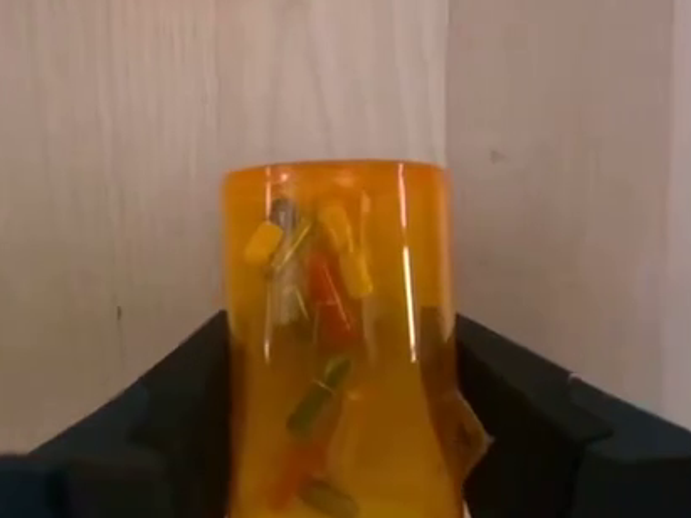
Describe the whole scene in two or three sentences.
An orange see-through container sits between two dark gripper fingers over a pale wooden surface. Several small pieces in colours such as yellow, red and green can be seen inside it.
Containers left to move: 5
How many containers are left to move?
5 containers
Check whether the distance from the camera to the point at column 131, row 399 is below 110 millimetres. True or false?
True
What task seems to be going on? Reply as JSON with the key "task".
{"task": "gripping or handling an orange see-through container with small colourful pieces inside"}
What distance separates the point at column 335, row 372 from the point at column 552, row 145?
~68 millimetres
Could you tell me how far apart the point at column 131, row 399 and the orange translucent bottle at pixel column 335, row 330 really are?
~30 millimetres
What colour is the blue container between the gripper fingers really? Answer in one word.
Orange
